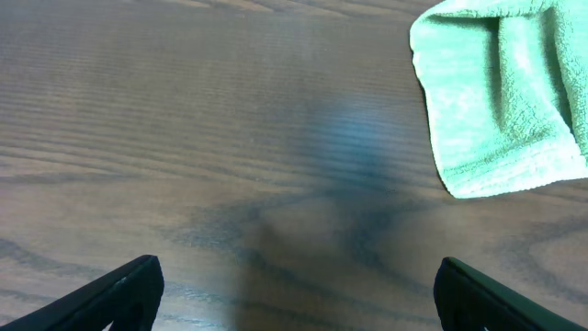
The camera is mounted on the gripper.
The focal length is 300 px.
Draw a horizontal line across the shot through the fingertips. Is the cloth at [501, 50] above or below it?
Above
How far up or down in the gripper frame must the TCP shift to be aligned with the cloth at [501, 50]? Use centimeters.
4.9 centimetres up
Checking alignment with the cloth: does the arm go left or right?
Right
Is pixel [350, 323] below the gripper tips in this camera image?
Yes
